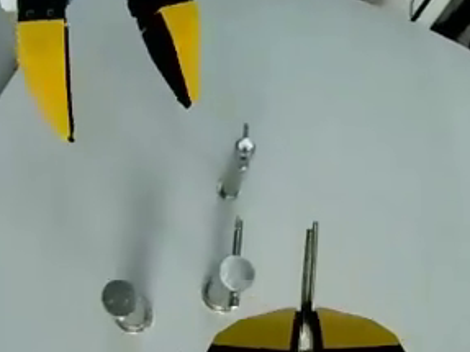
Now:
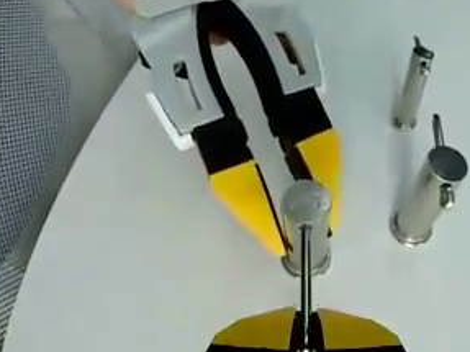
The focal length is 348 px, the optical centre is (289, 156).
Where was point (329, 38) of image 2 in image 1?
hidden
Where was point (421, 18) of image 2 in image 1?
[282, 63]
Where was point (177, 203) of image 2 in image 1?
[37, 239]
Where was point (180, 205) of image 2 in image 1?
[40, 241]
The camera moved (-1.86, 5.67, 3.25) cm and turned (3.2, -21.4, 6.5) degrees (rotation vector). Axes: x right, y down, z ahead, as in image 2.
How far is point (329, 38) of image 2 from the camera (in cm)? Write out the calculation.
In image 1: hidden, so can't triangulate
Depth ≈ 30.4 cm
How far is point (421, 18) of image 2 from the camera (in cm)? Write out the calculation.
In image 1: (282, 63)
Lens distortion: too large to triangulate
Depth ≈ 32.8 cm
